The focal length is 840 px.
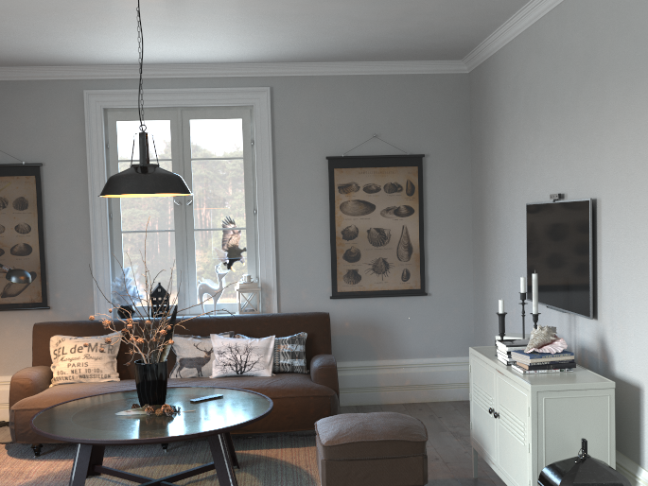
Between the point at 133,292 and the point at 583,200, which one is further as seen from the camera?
the point at 133,292

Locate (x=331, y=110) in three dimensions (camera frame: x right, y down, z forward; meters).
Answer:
(0.06, -1.05, 6.72)

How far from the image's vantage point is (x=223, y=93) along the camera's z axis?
6.64 metres

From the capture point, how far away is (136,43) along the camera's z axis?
5796 millimetres

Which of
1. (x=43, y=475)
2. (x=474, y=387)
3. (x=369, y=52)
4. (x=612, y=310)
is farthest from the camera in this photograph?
(x=369, y=52)

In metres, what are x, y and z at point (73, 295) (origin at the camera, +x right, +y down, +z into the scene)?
(-1.97, 0.42, 6.63)

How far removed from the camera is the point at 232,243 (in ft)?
22.1

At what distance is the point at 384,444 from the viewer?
4.15m

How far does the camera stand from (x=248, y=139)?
6.72 metres

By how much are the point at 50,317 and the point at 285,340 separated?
1996 mm

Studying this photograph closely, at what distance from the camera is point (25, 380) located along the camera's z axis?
5.50 m

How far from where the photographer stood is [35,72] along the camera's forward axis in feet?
21.4

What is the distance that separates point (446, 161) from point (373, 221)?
77 centimetres

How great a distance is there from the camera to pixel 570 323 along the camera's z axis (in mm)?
4575

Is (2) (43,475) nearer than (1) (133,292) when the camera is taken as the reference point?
Yes

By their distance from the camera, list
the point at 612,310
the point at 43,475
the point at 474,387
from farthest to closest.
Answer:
the point at 43,475 > the point at 474,387 > the point at 612,310

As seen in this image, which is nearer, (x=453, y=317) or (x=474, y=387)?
(x=474, y=387)

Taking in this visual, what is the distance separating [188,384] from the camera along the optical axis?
556 cm

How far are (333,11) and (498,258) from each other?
215cm

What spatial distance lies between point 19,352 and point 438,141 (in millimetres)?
3721

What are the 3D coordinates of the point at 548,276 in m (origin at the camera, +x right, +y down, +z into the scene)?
(1.30, 0.19, 4.82)

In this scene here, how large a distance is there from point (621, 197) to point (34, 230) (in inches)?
178

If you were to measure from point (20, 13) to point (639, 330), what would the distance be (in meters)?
3.78
